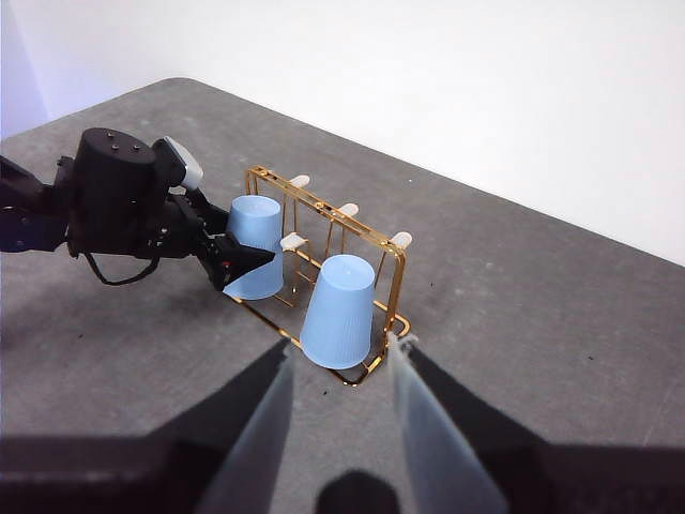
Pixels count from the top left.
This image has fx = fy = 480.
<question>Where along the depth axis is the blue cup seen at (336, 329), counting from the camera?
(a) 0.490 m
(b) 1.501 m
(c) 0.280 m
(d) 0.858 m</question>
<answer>(a)</answer>
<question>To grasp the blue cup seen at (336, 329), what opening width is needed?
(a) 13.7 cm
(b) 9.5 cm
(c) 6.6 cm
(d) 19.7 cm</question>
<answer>(c)</answer>
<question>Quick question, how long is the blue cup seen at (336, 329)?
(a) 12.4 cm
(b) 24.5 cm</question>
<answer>(a)</answer>
